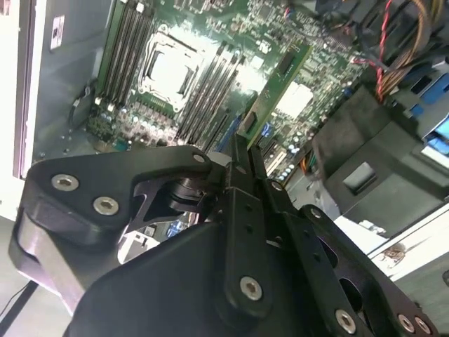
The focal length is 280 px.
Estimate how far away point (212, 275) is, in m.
0.07
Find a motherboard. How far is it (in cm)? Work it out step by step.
Location: (197, 71)
Edge pixels: (103, 60), (338, 100)
Apparent size = √((338 − 103)² + (100 − 60)²) = 238 px
Physical size ≈ 32.6 cm
Distance from the camera = focal length × physical size ÷ apparent size = 280 × 32.6 ÷ 238 = 38.4 cm
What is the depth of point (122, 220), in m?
0.07
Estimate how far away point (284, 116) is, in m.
0.40
